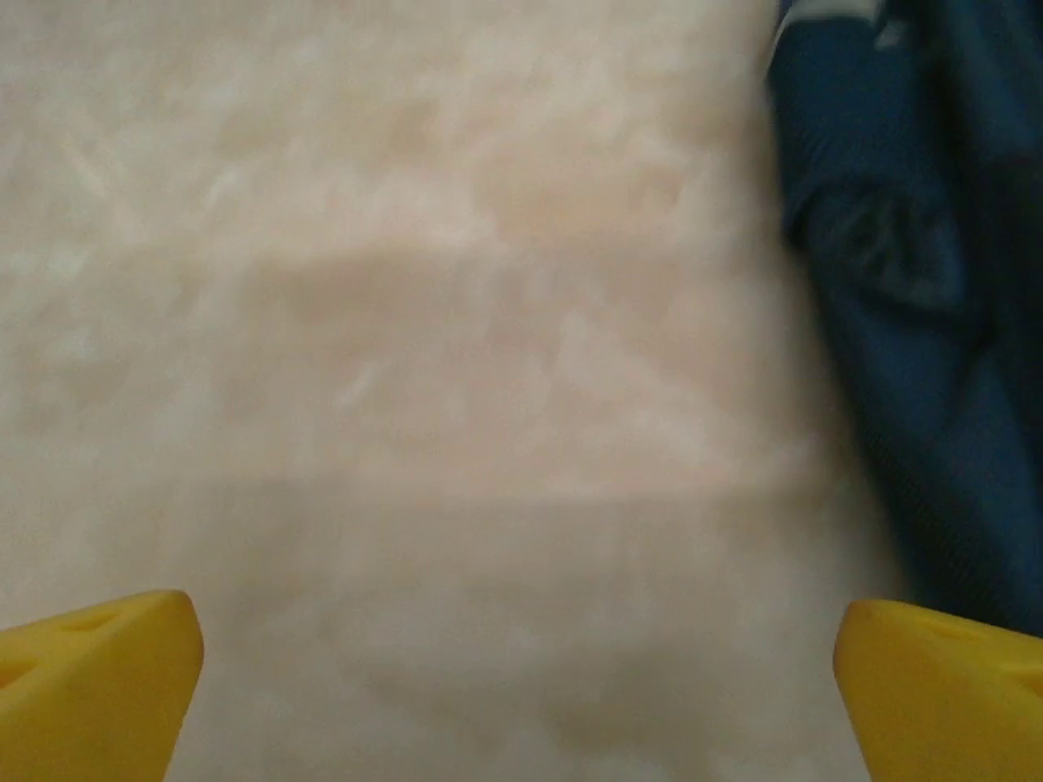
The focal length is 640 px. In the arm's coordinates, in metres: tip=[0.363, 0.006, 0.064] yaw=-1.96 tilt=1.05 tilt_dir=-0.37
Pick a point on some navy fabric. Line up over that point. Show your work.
Navy fabric: at (910, 106)
Spot straight below the gripper: (520, 691)
Error right in the image ≈ 0.107 m
Error up in the image ≈ 0.140 m
Image right, in the arm's axes = (cos(yaw), sin(yaw)) = (cos(-1.96), sin(-1.96)) = (-0.379, -0.925)
Image up, in the arm's axes = (-sin(yaw), cos(yaw)) = (0.925, -0.379)
Move = error right × image right + error up × image up = 0.107 × (-0.379, -0.925) + 0.140 × (0.925, -0.379) = (0.089, -0.152) m
Target = tip + move = (0.363, 0.006) + (0.089, -0.152) = (0.452, -0.146) m
Length of the move = √(0.089² + (-0.152)²) = 0.176 m
Lined up to begin with (within 0.02 m)? 0.176 ≥ 0.02, so no
